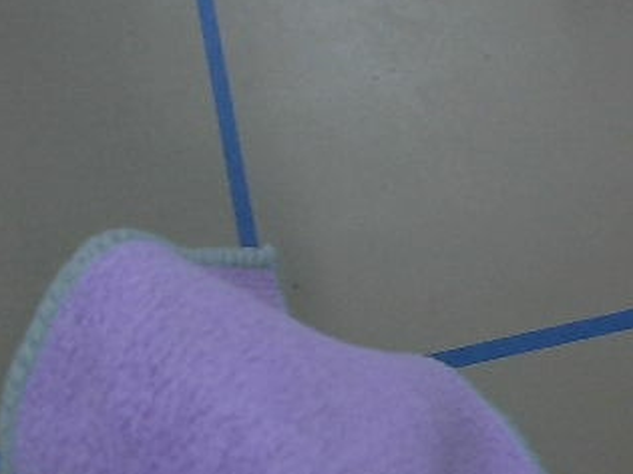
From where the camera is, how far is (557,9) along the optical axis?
1.809 feet

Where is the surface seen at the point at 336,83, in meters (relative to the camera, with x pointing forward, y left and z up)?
(0.544, -0.012, 0.091)

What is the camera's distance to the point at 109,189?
1.750 feet

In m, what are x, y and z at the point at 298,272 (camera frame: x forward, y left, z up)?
(0.520, 0.010, -0.020)

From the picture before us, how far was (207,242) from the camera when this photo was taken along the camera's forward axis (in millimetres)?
523

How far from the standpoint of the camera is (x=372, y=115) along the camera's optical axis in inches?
21.24

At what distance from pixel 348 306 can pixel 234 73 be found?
15.3 cm

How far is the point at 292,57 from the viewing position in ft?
1.800

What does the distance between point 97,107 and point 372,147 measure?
16.4 cm

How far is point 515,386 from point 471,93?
17.0cm

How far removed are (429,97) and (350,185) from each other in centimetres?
7.1

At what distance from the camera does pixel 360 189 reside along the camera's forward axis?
53.0 centimetres

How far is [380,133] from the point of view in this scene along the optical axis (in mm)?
537

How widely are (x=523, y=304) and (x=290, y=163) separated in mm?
153

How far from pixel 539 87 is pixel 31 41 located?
0.304m

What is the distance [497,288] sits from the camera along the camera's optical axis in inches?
20.33

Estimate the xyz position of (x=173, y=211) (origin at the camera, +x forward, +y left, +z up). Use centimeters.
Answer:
(52.9, 8.1, 1.4)

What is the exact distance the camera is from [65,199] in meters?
0.533
